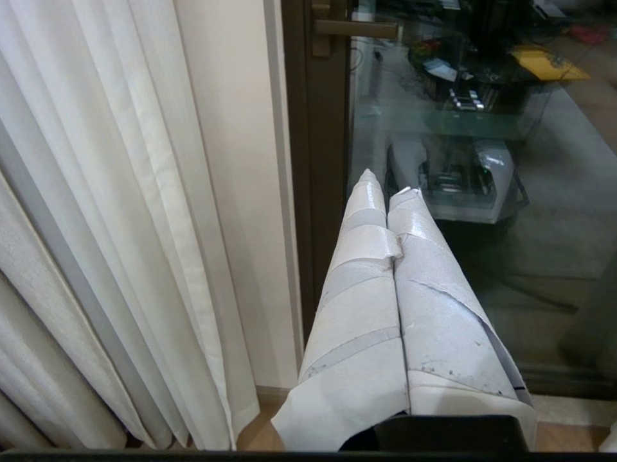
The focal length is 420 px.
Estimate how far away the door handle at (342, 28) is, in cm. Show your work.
Actual span ≈ 11.8 cm
Edge pixels: (312, 28), (397, 28)
Span in the image = 397 - 312 = 85 px
Distance = focal length * actual span / span in the image = 420 * 11.8 / 85 = 58.3 cm
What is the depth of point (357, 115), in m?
0.73
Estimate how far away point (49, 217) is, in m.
0.57
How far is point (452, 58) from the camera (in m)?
0.66
